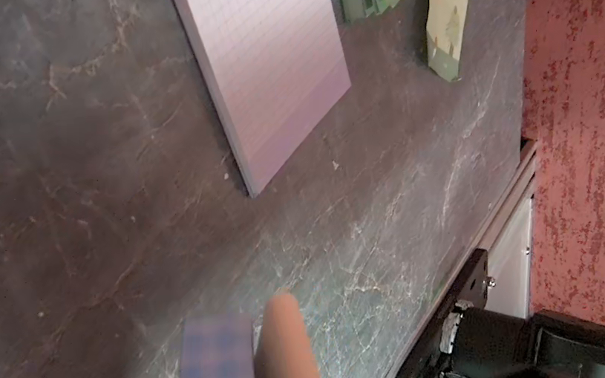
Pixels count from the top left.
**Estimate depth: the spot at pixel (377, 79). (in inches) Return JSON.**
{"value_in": 13.2}

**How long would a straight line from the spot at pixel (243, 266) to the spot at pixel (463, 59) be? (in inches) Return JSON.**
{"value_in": 11.6}

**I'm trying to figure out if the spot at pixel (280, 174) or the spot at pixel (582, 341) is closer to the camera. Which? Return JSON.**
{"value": "spot at pixel (280, 174)"}

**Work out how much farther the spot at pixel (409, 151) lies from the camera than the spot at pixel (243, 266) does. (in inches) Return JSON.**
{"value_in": 5.9}

